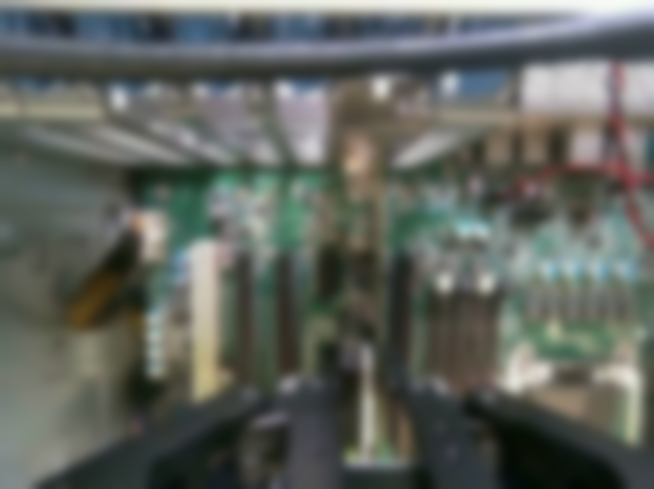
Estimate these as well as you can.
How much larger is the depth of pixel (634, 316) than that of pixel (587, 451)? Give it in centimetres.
13.1cm
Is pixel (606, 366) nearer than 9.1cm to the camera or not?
No
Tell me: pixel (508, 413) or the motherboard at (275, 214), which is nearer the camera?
Pixel (508, 413)
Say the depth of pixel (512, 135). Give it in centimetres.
19.2cm
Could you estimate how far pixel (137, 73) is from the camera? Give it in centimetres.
6.9cm
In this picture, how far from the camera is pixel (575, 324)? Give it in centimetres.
21.6cm
